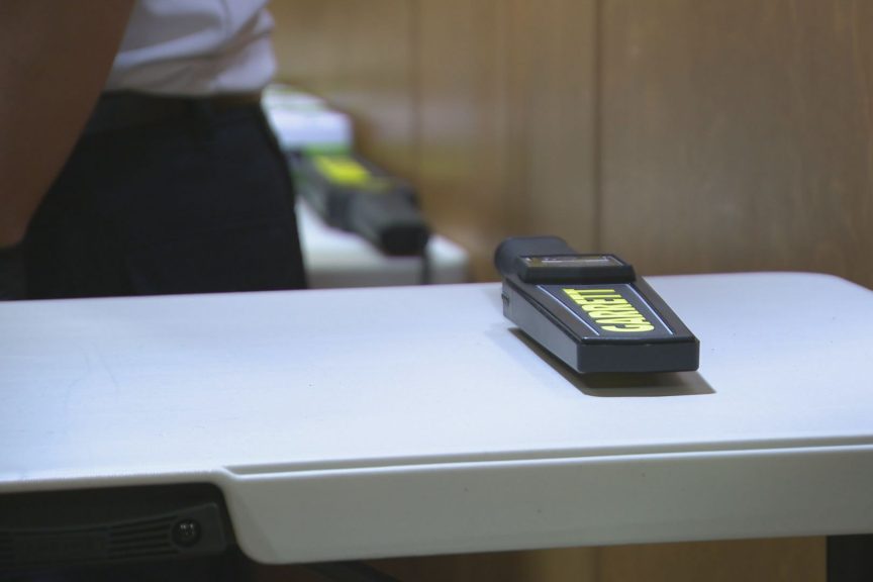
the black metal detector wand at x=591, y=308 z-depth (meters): 1.61
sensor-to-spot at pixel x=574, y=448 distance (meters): 1.40
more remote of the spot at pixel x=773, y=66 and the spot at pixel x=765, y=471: spot at pixel x=773, y=66
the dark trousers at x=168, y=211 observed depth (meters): 2.23
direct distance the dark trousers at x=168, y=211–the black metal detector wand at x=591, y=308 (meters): 0.78
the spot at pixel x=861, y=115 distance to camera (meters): 1.96
